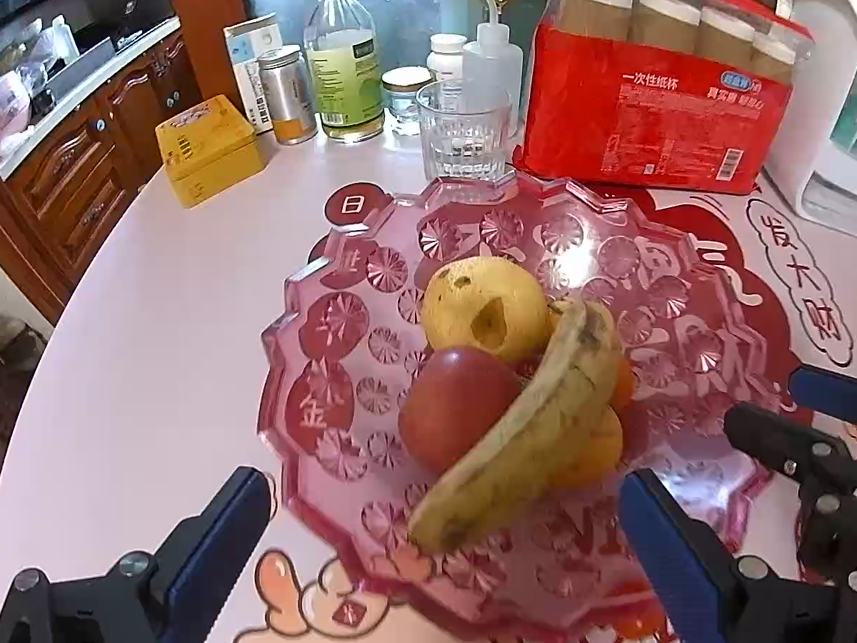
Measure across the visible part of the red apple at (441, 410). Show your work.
True size ≈ 6.1 cm
Edges: (406, 450), (492, 356)
Size in pixels = √((492 − 406)² + (450 − 356)²) = 127 px
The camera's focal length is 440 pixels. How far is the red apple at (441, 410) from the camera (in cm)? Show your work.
Distance from the camera = focal length × true size / size in pixels = 440 × 6.1 / 127 = 21.1 cm
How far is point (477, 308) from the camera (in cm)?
23.5
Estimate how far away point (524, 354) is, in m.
0.246
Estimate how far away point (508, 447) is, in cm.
16.4
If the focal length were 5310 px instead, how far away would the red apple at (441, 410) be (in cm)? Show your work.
Distance from the camera = focal length × true size / size in pixels = 5310 × 6.1 / 127 = 255.0 cm
